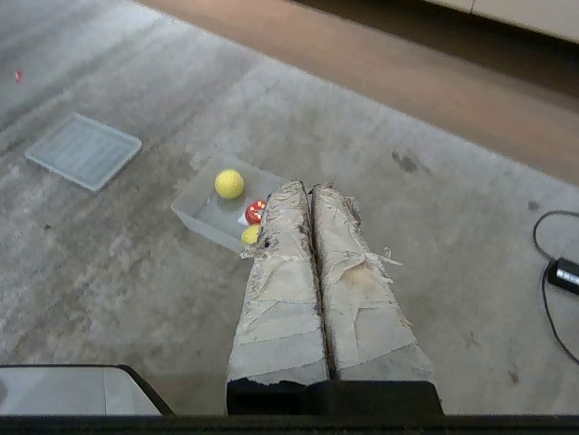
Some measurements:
Prompt: If I'm looking through this camera, how far away is the spot at pixel (70, 107)?
Response: 111.4 cm

Prompt: For this image, determine the depth of the spot at pixel (455, 350).
Response: 69.7 cm

Prompt: Is the spot at pixel (456, 160) set back farther from the camera than the spot at pixel (550, 278)? Answer yes or no.
Response: Yes

Prompt: What's the z-distance of the spot at pixel (136, 113) from the camera?
Response: 108.8 cm

